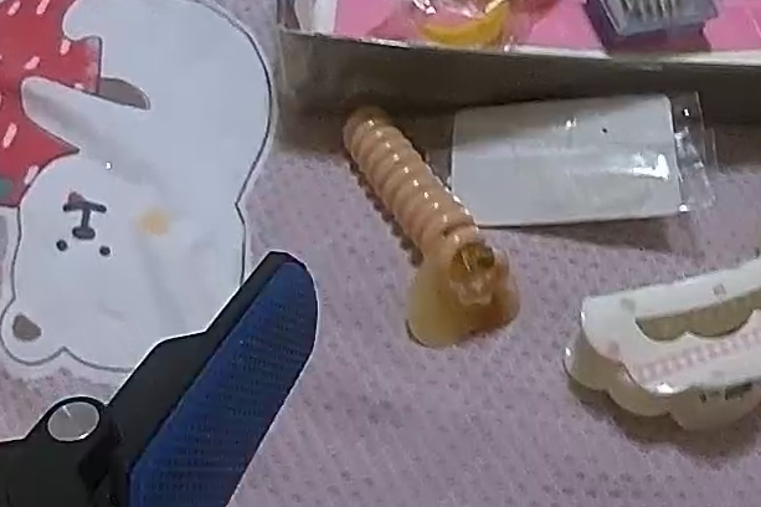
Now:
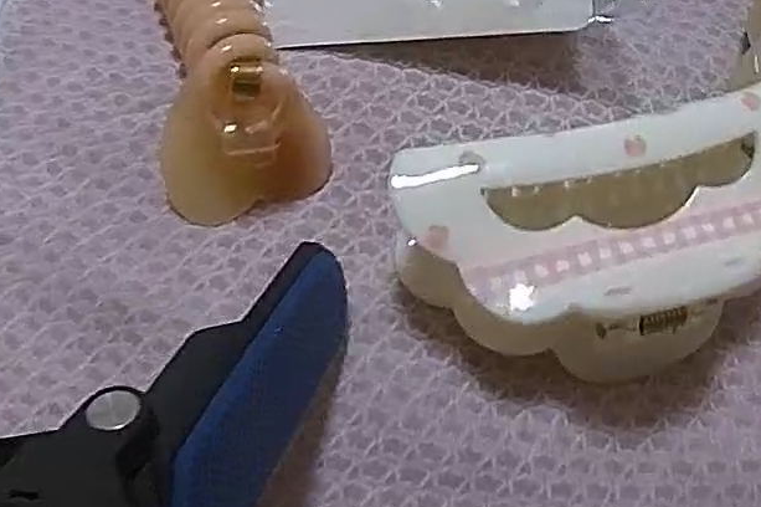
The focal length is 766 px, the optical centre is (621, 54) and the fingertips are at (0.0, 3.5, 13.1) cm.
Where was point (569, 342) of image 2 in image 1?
[682, 406]
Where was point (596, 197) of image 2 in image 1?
[698, 320]
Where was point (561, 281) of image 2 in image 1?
[682, 370]
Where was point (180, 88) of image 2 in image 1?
[410, 259]
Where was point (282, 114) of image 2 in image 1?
[495, 277]
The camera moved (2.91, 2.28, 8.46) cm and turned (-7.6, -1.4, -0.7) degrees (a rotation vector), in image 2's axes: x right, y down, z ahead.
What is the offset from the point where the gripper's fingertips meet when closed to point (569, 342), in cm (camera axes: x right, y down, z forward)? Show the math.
In image 1: (682, 406)
Lens distortion: too large to triangulate
Depth by eye ≈ 11.7 cm
Right of the camera ≈ -0.8 cm
Down from the camera ≈ 4.6 cm
Offset = (right, down, depth) − fingertips = (-0.8, 4.6, 11.7) − (0.0, 3.5, 13.1) = (-0.8, 1.1, -1.4) cm
Between the fingers? yes
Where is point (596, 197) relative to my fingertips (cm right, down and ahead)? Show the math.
In image 1: (698, 320)
Lens distortion: small
Without the rotation = (698, 320) rotated by (7.6, 1.4, 0.7) degrees = (711, 212)
Parallax in x = 711 − 596 = 115 px
Pixels from centre = 711 − 621 = 90 px
Depth = (focal length × move right − pixels from centre × move ahead) / parallax = (766 × 2.91 − 90 × 8.46) / 115 = (2229.06 − 761.4) / 115 = 1467.66 / 115 = 12.8 cm
Right of the camera = (x − centre x) × depth / focal length = (596 − 621) × 12.8 / 766 = -0.4 cm
Down from the camera = (y − centre y) × depth / focal length = (197 − 54) × 12.8 / 766 = 2.4 cm
Offset = (right, down, depth) − fingertips = (-0.4, 2.4, 12.8) − (0.0, 3.5, 13.1) = (-0.4, -1.1, -0.3) cm
Between the fingers? maybe
